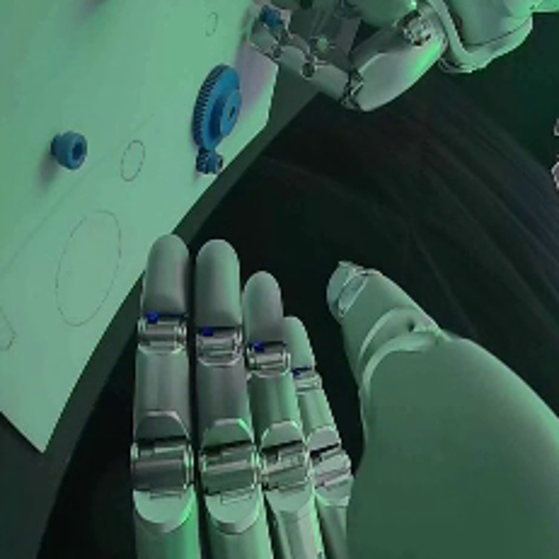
<question>Is pixel column 511, row 294 less than 27 inches away from where the picture was taken? True or false?</question>
<answer>False</answer>
<question>How far is pixel column 511, row 294 away from pixel column 153, row 177 (inches)? A rough figure will do.</question>
<answer>Approximately 50 inches</answer>
<question>Going by depth from the camera, is pixel column 216, row 168 the nearer one relative to pixel column 153, row 177? True or false?</question>
<answer>False</answer>
<question>Pixel column 143, row 255 and pixel column 538, row 376: distance (inches)? A rough figure will do.</question>
<answer>Approximately 47 inches</answer>
<question>Please compare pixel column 143, row 255 and pixel column 189, row 68 and say which is nearer to the camera.</question>
<answer>Pixel column 189, row 68</answer>
<question>Note to self: check how much farther pixel column 521, row 107 is from the camera than pixel column 538, row 376. I need it in inches. A rough figure will do.</question>
<answer>Approximately 59 inches</answer>
<question>How distant is pixel column 521, row 107 from pixel column 216, row 168 (inches)? A rough figure will do.</question>
<answer>Approximately 126 inches</answer>
